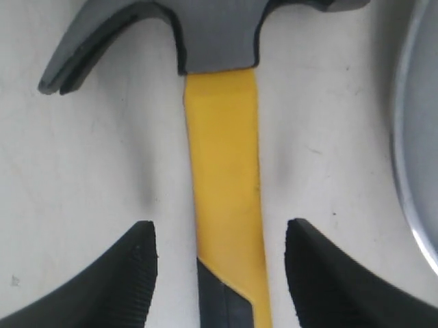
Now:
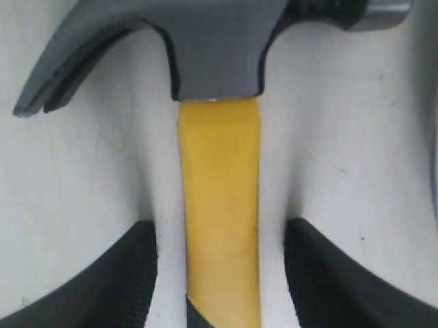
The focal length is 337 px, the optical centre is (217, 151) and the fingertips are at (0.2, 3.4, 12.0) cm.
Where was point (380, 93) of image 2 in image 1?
[346, 83]
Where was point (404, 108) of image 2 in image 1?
[366, 95]
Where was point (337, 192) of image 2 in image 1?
[312, 171]
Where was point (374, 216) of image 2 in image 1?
[344, 194]
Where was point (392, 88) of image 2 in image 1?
[356, 78]
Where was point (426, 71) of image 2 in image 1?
[384, 64]
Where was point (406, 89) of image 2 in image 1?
[368, 79]
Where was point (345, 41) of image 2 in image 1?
[317, 35]
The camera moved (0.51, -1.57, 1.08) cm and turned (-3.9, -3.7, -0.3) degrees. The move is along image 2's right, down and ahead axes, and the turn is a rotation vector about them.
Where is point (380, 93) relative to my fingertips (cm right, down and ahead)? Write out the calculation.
In image 1: (346, 83)
Lens distortion: small
Without the rotation = (346, 83) rotated by (3.9, 3.7, 0.3) degrees = (374, 57)
Shift in y = 57 - 93 = -36 px
Pixels from centre = 57 - 151 = -94 px
Depth = (focal length · move down - pixels from centre · move ahead) / shift = (337 · (-1.57) - (-94) · 1.08) / (-36) = (-529.09 - (-101.52)) / (-36) = -427.57 / (-36) = 11.9 cm
Right of the camera = (x - centre x) · depth / focal length = (380 - 217) · 11.9 / 337 = 5.8 cm
Down from the camera = (y - centre y) · depth / focal length = (93 - 151) · 11.9 / 337 = -2.0 cm
Offset = (right, down, depth) - fingertips = (5.8, -2.0, 11.9) - (0.2, 3.4, 12.0) = (5.6, -5.4, -0.1) cm
Between the fingers? no
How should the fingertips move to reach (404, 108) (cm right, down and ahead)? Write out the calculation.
In image 1: (366, 95)
Lens distortion: small
Without the rotation = (366, 95) rotated by (3.9, 3.7, 0.3) degrees = (396, 70)
Shift in y = 70 - 108 = -38 px
Pixels from centre = 70 - 151 = -81 px
Depth = (focal length · move down - pixels from centre · move ahead) / shift = (337 · (-1.57) - (-81) · 1.08) / (-38) = (-529.09 - (-87.48)) / (-38) = -441.61 / (-38) = 11.6 cm
Right of the camera = (x - centre x) · depth / focal length = (404 - 217) · 11.6 / 337 = 6.4 cm
Down from the camera = (y - centre y) · depth / focal length = (108 - 151) · 11.6 / 337 = -1.5 cm
Offset = (right, down, depth) - fingertips = (6.4, -1.5, 11.6) - (0.2, 3.4, 12.0) = (6.2, -4.9, -0.4) cm
Between the fingers? no
